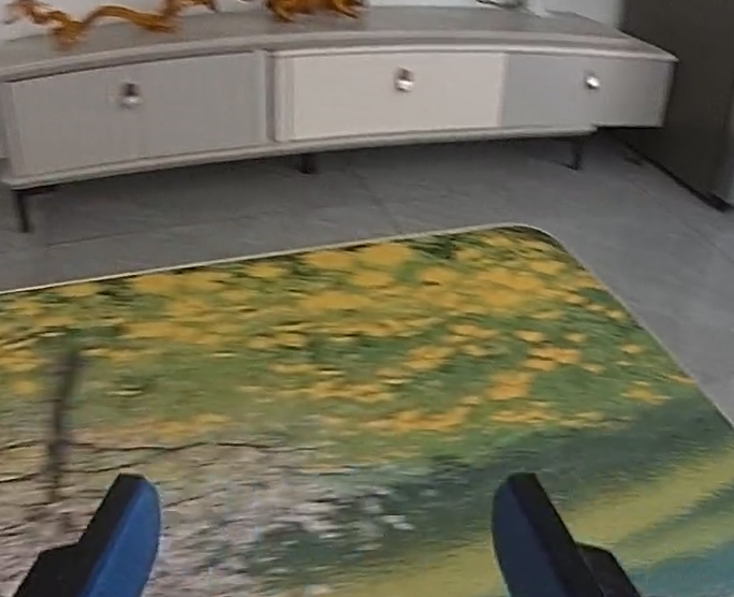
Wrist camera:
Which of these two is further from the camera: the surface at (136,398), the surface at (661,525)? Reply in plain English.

The surface at (136,398).

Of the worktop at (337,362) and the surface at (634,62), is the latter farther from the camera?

Yes

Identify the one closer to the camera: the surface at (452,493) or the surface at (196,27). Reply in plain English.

The surface at (452,493) is closer to the camera.

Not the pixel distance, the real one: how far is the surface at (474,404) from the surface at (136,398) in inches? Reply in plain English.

Just about 7.7 inches.

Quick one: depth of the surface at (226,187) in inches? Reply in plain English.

I'd estimate 63.5 inches.

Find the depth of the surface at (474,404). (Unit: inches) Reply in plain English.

Its depth is about 14.8 inches.

